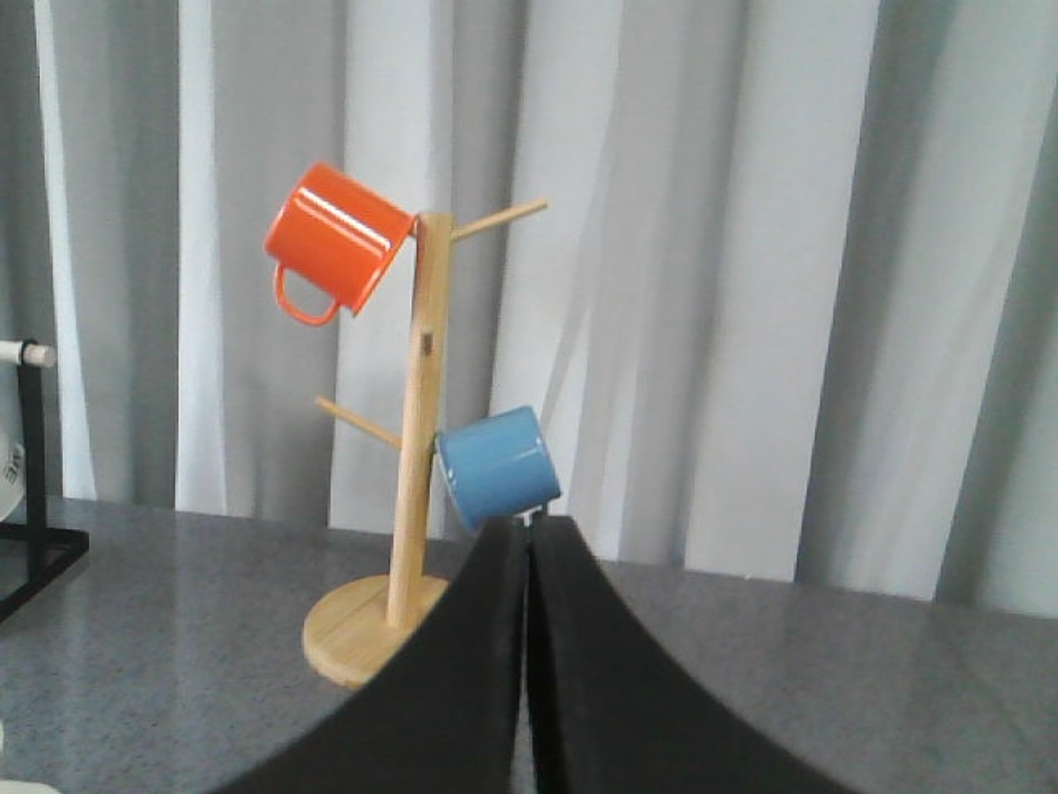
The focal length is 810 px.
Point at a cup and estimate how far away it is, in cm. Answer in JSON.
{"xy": [336, 232], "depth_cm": 47.0}
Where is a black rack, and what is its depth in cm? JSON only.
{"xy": [53, 550], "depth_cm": 62.1}
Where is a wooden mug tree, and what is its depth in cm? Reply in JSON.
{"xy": [366, 619], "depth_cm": 56.9}
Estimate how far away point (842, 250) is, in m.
0.624
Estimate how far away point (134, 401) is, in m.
0.725
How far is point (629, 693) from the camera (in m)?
0.071
